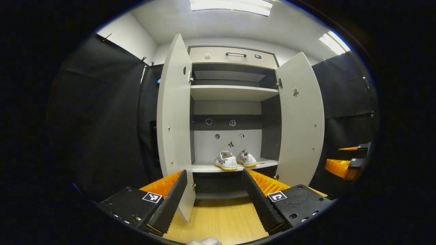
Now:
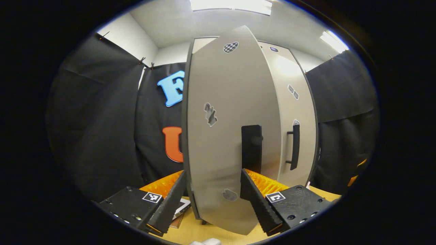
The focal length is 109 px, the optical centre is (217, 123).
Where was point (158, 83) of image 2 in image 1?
[158, 80]
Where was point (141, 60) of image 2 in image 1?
[142, 60]
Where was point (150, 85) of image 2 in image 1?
[151, 83]
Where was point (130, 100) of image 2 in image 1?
[133, 97]
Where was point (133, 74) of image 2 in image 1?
[135, 73]
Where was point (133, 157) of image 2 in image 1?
[136, 147]
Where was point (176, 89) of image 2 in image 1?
hidden
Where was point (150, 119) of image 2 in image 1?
[151, 114]
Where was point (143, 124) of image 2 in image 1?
[145, 118]
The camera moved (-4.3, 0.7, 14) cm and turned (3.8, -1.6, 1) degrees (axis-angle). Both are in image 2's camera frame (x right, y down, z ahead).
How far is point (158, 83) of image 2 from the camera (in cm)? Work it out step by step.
Same point in image 1: (158, 80)
Lens distortion: too large to triangulate
Depth ≈ 91.4 cm
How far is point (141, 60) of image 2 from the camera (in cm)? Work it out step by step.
Same point in image 1: (142, 60)
Lens distortion: too large to triangulate
Depth ≈ 77.1 cm
